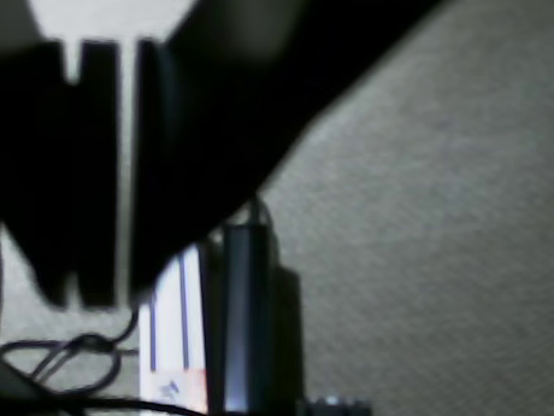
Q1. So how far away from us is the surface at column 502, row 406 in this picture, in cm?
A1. 56.6

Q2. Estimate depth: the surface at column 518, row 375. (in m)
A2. 0.580

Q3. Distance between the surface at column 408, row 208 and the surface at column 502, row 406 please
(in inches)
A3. 7.8

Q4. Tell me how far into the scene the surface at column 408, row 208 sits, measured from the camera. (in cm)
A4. 68.3

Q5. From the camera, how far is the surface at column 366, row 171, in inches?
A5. 28.1

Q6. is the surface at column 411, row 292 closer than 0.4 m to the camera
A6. No.

